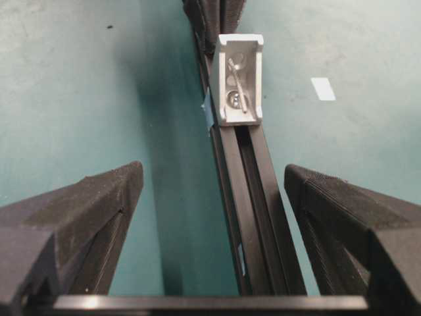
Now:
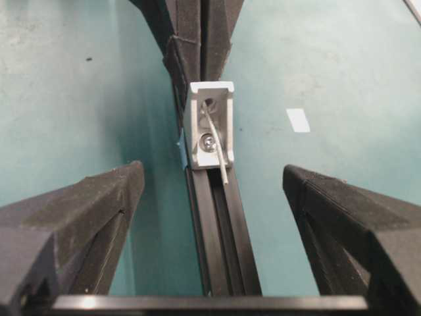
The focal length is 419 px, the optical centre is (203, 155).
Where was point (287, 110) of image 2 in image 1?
[312, 78]
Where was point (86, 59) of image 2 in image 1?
[107, 27]
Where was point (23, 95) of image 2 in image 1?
[44, 60]
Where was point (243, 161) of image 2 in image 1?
[267, 127]
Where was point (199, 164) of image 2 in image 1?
[227, 120]
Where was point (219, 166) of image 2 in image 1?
[247, 123]
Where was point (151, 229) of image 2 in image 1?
[175, 191]
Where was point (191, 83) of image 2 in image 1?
[220, 35]
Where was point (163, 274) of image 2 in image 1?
[188, 235]
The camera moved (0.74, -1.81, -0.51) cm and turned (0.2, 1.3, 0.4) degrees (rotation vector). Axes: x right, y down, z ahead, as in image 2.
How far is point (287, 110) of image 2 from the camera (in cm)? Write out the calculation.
Same point in image 1: (312, 78)
Lens distortion: small
Without the rotation = (312, 78) rotated by (-0.2, -1.3, -0.4) degrees = (301, 79)
Disparity in y = 79 − 110 = -31 px
Pixels from centre = 79 − 155 = -76 px
Depth = (focal length × move down − pixels from centre × move ahead) ÷ disparity = (419 × (-1.81) − (-76) × (-0.51)) ÷ (-31) = (-758.39 − 38.76) ÷ (-31) = -797.15 ÷ (-31) = 25.7 cm
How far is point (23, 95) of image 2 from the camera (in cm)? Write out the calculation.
Same point in image 1: (44, 60)
Lens distortion: small
Without the rotation = (44, 60) rotated by (-0.2, -1.3, -0.4) degrees = (32, 62)
Disparity in y = 62 − 95 = -33 px
Pixels from centre = 62 − 155 = -93 px
Depth = (focal length × move down − pixels from centre × move ahead) ÷ disparity = (419 × (-1.81) − (-93) × (-0.51)) ÷ (-33) = (-758.39 − 47.43) ÷ (-33) = -805.82 ÷ (-33) = 24.4 cm
